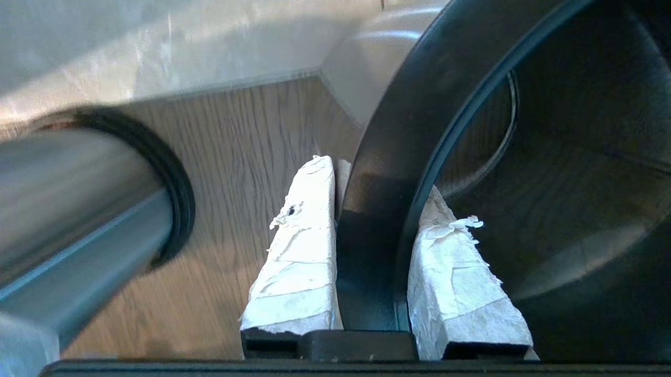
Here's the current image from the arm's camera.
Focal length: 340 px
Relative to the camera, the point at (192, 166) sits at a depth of 0.424 metres.
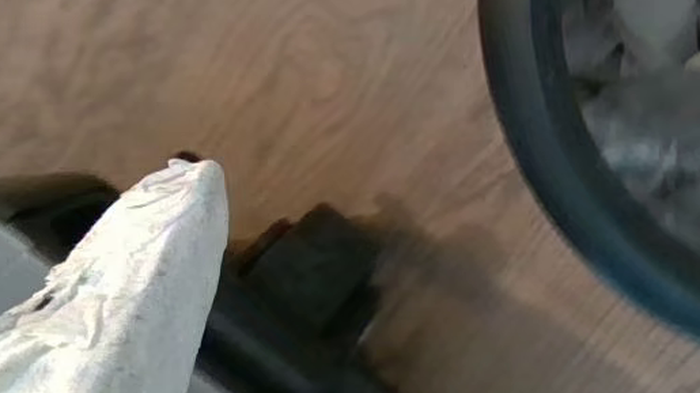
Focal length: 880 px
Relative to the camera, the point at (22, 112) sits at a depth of 0.676 metres.
